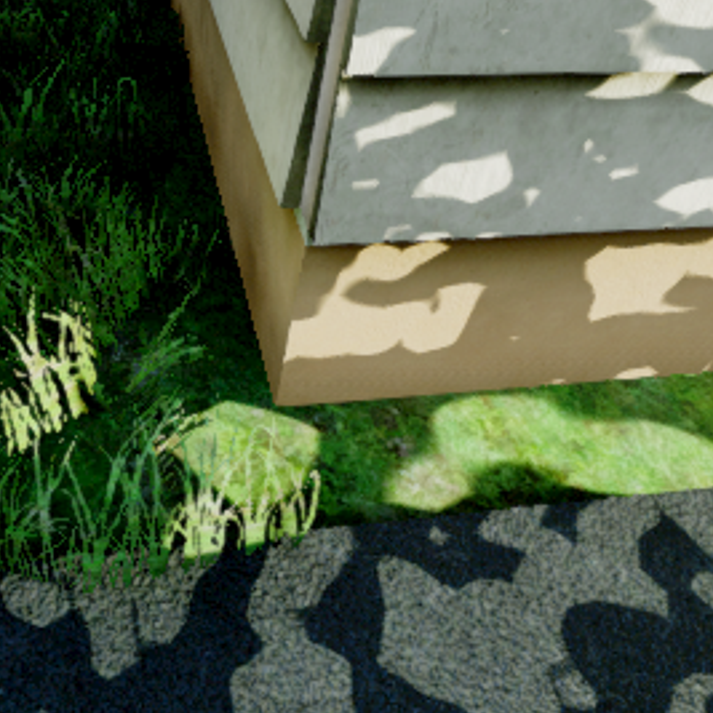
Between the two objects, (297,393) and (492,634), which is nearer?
(492,634)

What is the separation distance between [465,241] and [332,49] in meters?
0.37

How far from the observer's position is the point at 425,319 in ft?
4.43

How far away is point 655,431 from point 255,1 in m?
0.97

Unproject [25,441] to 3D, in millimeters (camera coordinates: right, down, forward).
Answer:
(-494, 125, 1219)

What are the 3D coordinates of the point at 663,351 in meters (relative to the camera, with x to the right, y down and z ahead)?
(0.52, -0.02, 1.58)

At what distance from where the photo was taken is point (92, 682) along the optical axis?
1.03 meters

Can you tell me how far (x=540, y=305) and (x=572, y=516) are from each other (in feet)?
1.05

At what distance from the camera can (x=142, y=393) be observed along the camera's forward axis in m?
1.38

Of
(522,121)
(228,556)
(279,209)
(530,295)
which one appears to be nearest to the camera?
(522,121)

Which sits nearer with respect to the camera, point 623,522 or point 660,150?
point 660,150

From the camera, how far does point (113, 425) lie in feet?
4.34

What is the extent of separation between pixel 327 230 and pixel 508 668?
61 cm

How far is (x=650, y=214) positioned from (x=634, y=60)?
10.8 inches

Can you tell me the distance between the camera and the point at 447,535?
4.20 feet

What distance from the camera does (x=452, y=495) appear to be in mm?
1371

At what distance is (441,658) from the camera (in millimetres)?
1156

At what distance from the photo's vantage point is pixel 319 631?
3.74ft

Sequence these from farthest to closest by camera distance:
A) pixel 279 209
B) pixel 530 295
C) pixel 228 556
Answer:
pixel 530 295, pixel 279 209, pixel 228 556

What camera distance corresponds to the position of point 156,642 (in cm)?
108

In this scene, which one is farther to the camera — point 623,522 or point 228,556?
point 623,522

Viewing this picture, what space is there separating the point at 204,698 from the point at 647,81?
929mm

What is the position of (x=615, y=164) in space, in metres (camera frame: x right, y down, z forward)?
(0.33, -0.26, 1.18)
